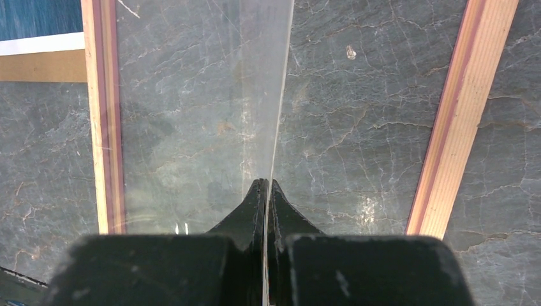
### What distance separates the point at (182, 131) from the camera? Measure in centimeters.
About 27 centimeters.

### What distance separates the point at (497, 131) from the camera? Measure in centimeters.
About 18 centimeters.

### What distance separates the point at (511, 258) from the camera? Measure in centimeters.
About 20 centimeters.

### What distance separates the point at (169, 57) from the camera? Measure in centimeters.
About 26 centimeters.

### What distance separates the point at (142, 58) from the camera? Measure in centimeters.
About 27 centimeters.

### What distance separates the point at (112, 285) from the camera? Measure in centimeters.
About 3 centimeters.

